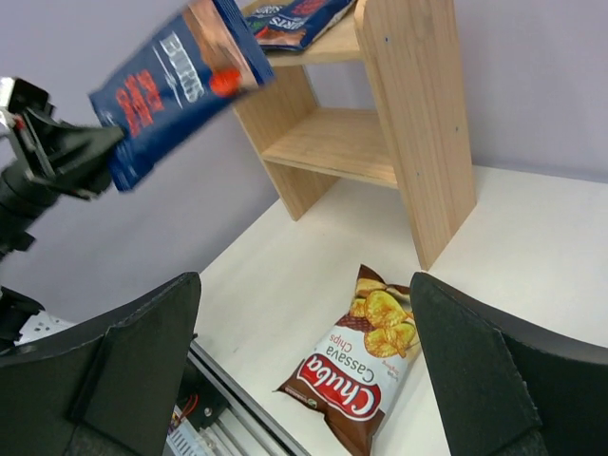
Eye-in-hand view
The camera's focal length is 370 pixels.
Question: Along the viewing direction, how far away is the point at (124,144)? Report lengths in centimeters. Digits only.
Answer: 37.1

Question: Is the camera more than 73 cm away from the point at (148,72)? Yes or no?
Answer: no

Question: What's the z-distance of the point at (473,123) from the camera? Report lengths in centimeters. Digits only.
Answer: 81.4

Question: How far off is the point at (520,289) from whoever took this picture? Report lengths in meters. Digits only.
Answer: 0.616

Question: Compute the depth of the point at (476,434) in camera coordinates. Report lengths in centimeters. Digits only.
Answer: 9.3

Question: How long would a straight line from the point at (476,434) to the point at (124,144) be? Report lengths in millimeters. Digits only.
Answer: 384

